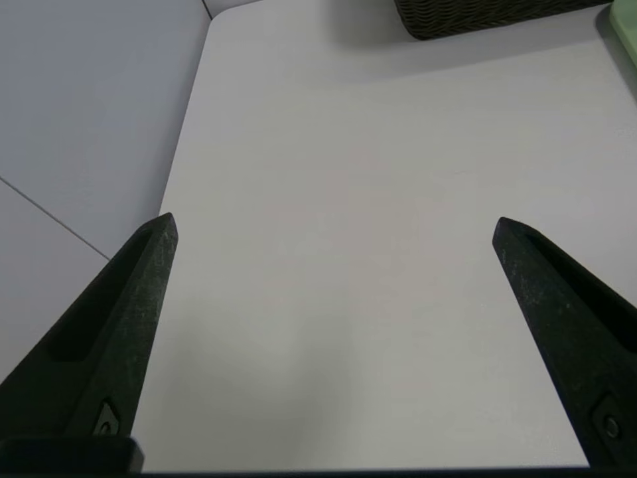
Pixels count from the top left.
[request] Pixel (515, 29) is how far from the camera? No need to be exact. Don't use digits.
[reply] Forty-two centimetres
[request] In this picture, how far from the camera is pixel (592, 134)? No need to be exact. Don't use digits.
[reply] Thirty-four centimetres
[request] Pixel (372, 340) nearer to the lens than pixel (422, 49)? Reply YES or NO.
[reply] YES
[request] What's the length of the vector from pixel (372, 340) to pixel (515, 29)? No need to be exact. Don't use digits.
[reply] Thirty-four centimetres
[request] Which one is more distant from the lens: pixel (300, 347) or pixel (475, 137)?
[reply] Pixel (475, 137)
